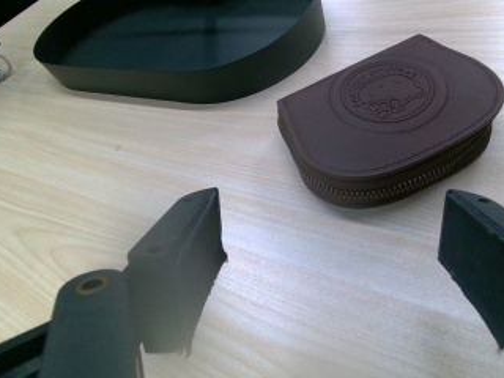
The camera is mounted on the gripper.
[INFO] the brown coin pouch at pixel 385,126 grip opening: 10.5 centimeters
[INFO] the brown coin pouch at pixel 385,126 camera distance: 16.2 centimeters
